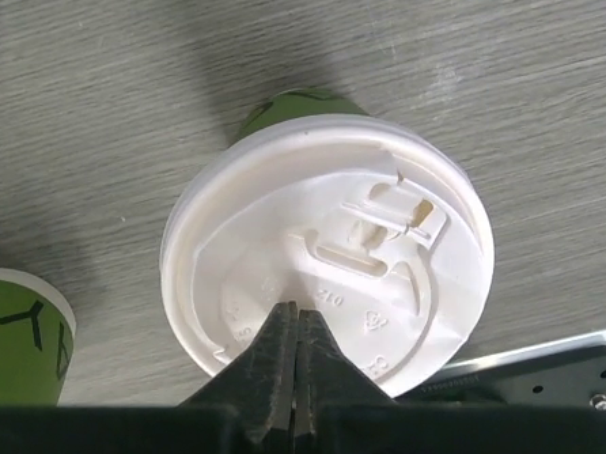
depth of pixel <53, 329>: 24.1 cm.
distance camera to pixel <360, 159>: 12.0 cm.
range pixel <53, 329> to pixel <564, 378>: 27.7 cm.
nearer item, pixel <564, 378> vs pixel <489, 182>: Pixel <489, 182>.
